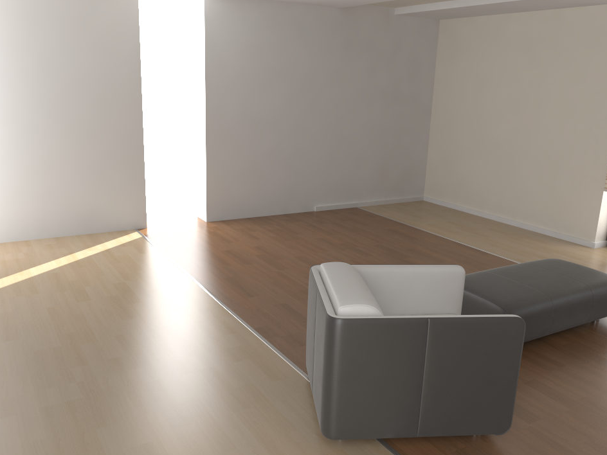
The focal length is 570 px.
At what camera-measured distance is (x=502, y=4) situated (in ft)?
20.1

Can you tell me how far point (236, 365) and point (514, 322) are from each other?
1633mm

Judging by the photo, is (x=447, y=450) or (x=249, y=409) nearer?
(x=447, y=450)

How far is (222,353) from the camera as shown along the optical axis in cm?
354

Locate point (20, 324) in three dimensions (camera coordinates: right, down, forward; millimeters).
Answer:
(-1897, 654, 3834)

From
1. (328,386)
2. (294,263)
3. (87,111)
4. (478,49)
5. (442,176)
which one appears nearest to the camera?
(328,386)

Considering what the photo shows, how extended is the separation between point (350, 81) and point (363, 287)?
5.02 meters

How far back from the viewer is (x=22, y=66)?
5.37 m

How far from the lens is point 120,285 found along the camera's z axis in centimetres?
462

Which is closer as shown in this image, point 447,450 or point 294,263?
point 447,450

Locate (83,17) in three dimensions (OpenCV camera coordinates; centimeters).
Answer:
(-213, -203, 553)

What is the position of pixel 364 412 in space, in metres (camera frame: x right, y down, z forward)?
(0.28, 0.85, 2.60)

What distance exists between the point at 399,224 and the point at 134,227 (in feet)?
10.1

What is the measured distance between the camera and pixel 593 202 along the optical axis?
20.2 feet

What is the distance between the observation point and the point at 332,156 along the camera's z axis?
24.3 feet

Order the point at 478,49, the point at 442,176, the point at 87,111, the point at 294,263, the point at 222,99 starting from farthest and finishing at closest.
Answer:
the point at 442,176 → the point at 478,49 → the point at 222,99 → the point at 87,111 → the point at 294,263

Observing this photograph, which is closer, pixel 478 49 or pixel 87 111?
pixel 87 111

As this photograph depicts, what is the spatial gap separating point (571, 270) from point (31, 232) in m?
4.98

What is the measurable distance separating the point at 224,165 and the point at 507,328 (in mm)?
4631

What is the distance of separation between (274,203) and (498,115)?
2.99 metres

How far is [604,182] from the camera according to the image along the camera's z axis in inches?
237

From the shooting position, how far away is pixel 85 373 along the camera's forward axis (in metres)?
3.25

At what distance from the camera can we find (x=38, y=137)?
18.3ft
